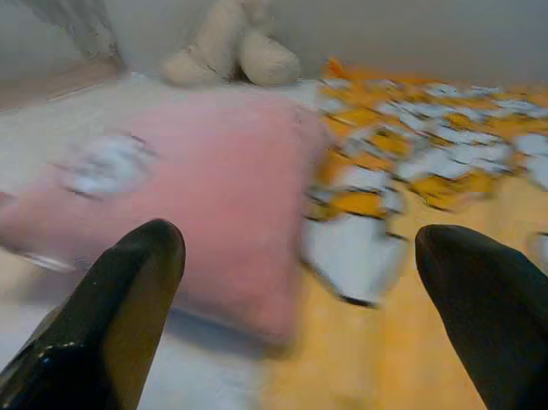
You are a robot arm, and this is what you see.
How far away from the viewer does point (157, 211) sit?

Point (157, 211) sits about 28.1 cm away.

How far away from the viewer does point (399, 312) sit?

Point (399, 312) sits about 30.1 cm away.

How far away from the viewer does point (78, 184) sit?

Point (78, 184) sits about 30.4 cm away.

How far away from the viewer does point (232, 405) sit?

Point (232, 405) sits about 26.6 cm away.

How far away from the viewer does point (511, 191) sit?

Point (511, 191) sits about 47.8 cm away.

